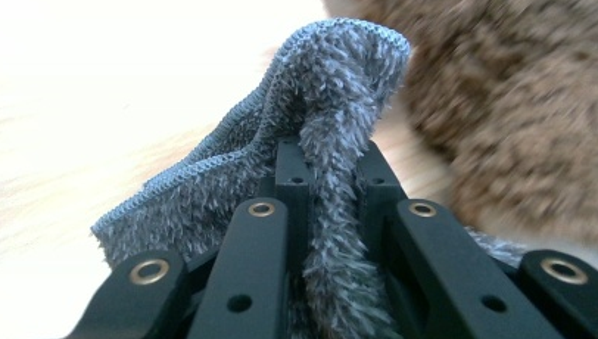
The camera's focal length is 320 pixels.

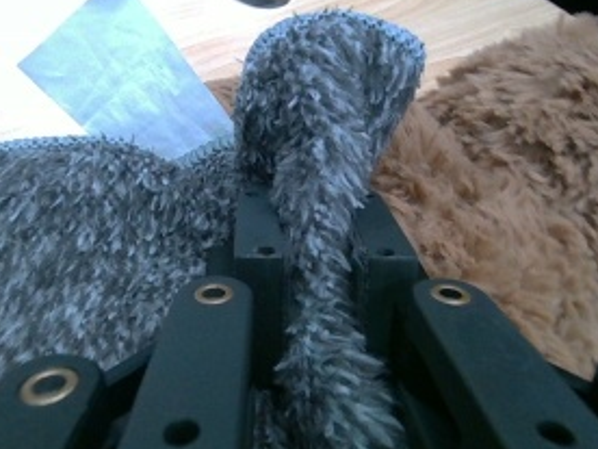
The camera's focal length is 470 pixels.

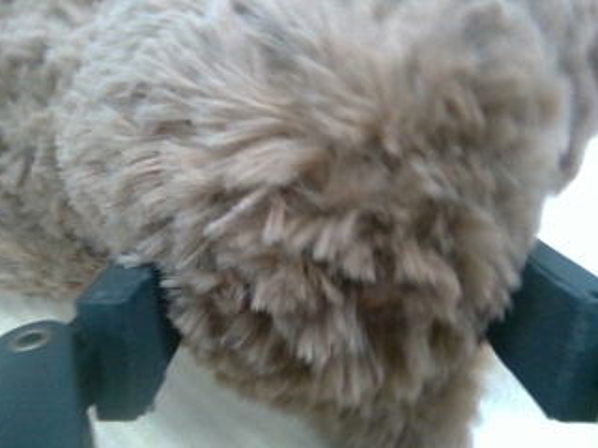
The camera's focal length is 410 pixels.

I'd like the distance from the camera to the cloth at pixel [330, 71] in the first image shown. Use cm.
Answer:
9.8cm
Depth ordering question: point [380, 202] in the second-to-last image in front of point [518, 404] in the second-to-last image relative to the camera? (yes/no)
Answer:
no
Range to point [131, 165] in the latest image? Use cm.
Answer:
7.3cm
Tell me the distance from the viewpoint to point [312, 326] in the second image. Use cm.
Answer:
8.6cm
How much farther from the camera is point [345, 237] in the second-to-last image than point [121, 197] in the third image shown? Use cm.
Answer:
2.1cm
